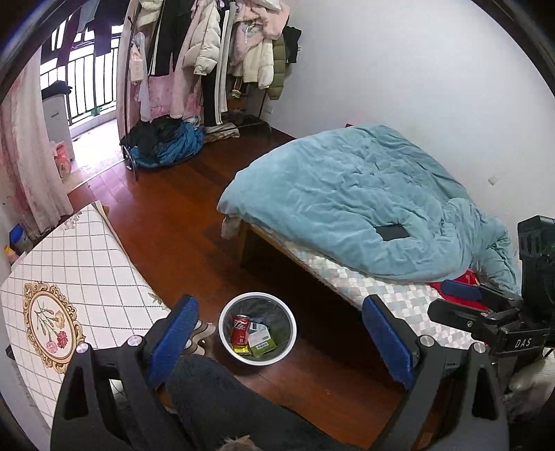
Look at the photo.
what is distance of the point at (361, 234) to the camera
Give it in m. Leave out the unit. 0.62
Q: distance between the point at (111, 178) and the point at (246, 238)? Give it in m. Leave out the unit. 1.26
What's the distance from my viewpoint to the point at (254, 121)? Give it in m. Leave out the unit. 2.05
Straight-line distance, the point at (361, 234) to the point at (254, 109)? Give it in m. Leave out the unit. 2.07
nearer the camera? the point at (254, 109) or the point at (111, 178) point at (111, 178)
